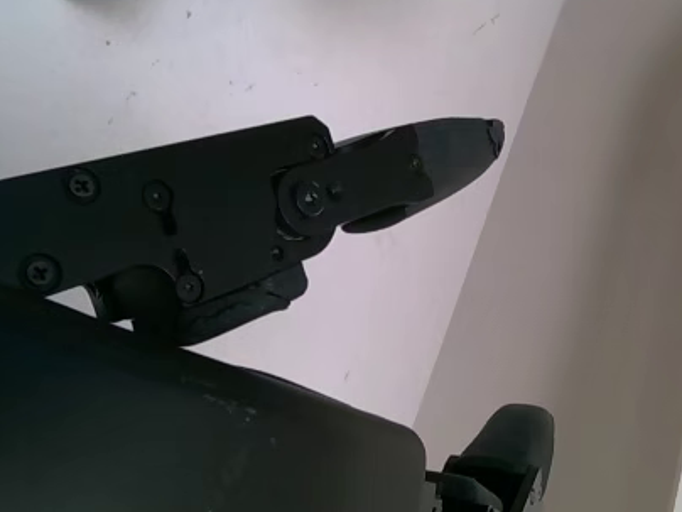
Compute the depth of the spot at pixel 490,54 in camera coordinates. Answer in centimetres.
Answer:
Roughly 64.8 centimetres from the viewpoint.
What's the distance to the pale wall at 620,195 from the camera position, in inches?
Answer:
The depth is 29.1 inches.
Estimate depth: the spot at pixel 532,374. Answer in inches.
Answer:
That's 27.2 inches.
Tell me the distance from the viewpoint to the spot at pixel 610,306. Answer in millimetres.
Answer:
Estimated at 701 millimetres.
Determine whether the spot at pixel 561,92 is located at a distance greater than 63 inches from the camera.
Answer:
no
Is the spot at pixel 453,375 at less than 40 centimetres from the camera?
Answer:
no
